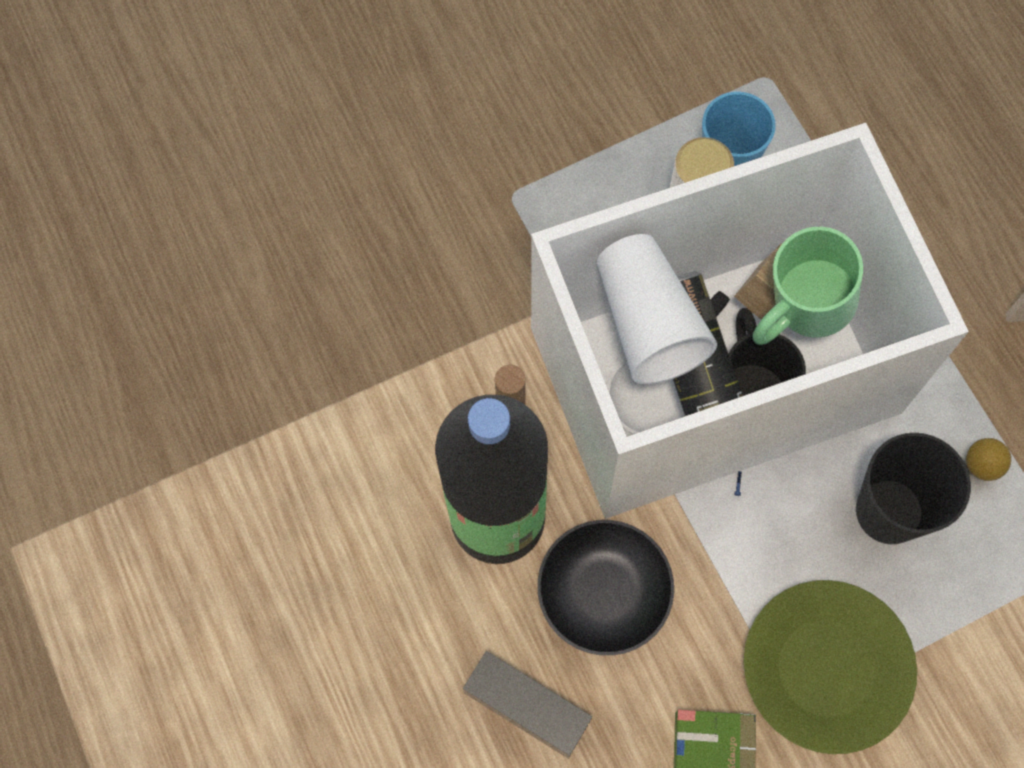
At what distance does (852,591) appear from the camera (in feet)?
4.262

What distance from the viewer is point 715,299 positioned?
1392 millimetres

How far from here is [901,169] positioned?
2.400 meters

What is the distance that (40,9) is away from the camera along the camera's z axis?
2517 mm

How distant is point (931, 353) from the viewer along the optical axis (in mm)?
1187

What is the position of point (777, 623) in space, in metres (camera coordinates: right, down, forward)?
(0.237, 0.214, 1.297)

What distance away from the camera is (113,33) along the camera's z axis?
250.0cm

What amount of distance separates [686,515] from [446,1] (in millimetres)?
1436

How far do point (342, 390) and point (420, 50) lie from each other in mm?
623

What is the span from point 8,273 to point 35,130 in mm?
261

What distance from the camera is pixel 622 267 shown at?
1.205 m

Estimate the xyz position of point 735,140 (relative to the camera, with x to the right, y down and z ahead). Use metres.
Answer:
(0.221, -0.241, 1.434)

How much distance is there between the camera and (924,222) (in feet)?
7.771

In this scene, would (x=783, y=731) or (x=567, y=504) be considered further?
(x=567, y=504)

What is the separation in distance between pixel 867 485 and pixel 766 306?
18.8cm

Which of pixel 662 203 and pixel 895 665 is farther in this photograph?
pixel 895 665
